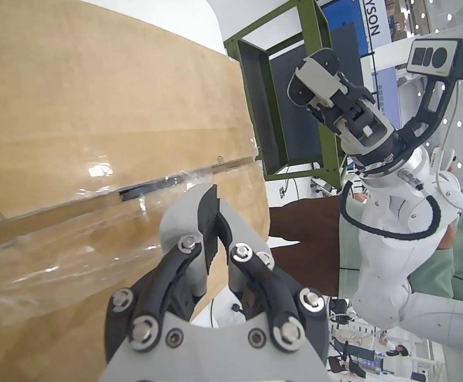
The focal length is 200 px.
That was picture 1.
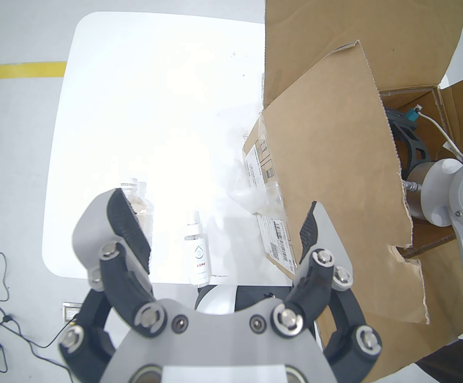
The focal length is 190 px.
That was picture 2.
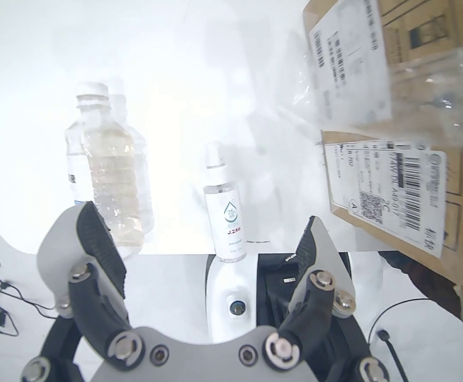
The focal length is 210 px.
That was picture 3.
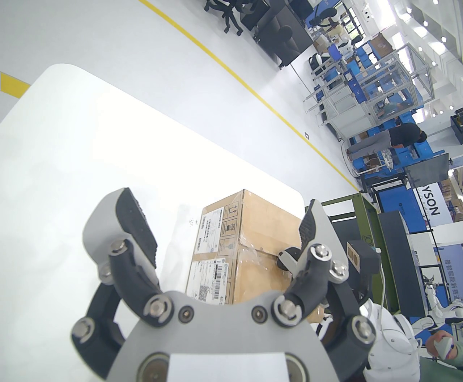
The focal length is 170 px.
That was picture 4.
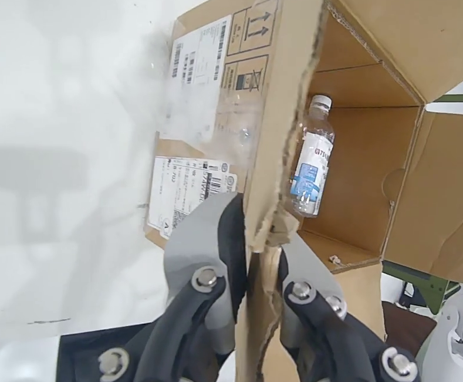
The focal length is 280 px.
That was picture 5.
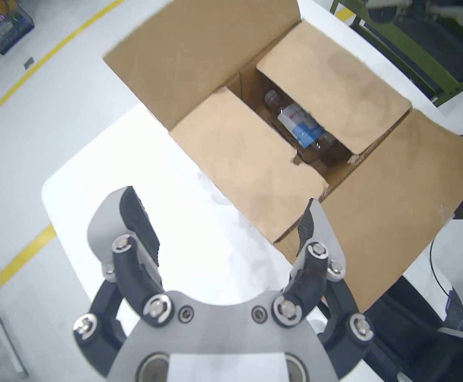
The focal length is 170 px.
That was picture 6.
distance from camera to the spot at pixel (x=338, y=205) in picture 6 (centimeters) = 23
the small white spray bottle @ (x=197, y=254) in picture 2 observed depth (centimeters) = 33
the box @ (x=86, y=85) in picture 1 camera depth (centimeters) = 11
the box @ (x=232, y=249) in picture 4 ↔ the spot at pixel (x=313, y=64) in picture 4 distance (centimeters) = 535
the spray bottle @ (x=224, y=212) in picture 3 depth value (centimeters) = 23
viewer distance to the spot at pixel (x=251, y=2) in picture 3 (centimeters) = 23
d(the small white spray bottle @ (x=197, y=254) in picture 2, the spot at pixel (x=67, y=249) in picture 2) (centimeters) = 27
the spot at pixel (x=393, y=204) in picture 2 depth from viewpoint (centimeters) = 14
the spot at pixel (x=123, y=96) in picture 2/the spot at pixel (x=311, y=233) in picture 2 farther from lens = spot at pixel (x=123, y=96) in picture 2
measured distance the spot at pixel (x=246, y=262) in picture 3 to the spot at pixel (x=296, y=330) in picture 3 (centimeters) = 58
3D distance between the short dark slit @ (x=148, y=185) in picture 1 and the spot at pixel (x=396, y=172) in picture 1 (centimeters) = 28
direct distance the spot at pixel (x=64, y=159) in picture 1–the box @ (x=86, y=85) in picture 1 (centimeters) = 5
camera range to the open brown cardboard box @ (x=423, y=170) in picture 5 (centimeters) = 37
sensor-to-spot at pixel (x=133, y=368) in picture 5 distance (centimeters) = 7
